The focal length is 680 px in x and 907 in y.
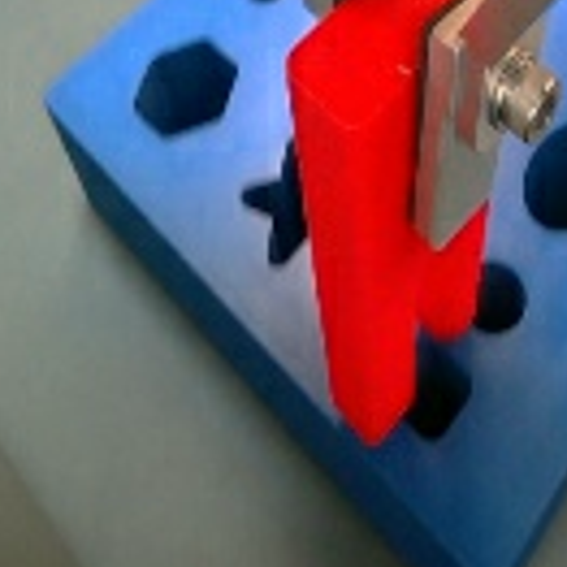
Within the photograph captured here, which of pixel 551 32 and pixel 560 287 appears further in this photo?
pixel 551 32

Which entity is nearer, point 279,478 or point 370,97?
point 370,97

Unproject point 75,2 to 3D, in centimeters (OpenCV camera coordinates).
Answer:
(-11.5, -11.8, 39.5)

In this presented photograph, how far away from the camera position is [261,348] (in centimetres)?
22.5

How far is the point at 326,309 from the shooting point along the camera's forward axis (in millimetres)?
164

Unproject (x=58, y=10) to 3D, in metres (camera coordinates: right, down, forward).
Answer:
(-0.124, -0.114, 0.394)

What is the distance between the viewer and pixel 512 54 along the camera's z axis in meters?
0.108

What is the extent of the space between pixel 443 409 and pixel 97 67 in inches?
6.99

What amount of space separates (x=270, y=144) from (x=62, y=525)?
13.2cm

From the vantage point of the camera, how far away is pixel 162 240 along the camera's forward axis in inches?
9.95

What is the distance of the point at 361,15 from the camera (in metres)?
0.127

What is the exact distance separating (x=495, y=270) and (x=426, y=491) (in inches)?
2.61

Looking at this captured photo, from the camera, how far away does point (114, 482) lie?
264 mm

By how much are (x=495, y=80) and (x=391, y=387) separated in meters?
0.082

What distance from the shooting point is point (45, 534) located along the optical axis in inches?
9.76

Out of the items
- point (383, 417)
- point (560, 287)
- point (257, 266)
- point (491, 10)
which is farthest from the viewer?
point (257, 266)

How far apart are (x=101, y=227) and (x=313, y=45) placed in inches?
8.37

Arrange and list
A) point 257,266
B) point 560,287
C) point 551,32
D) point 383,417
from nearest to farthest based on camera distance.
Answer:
point 383,417 → point 560,287 → point 257,266 → point 551,32

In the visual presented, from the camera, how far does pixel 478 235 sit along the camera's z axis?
0.575 ft

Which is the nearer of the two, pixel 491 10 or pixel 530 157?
pixel 491 10

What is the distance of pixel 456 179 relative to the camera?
130 mm

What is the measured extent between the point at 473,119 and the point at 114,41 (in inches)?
8.68

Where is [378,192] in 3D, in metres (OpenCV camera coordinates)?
(0.019, -0.013, 0.129)
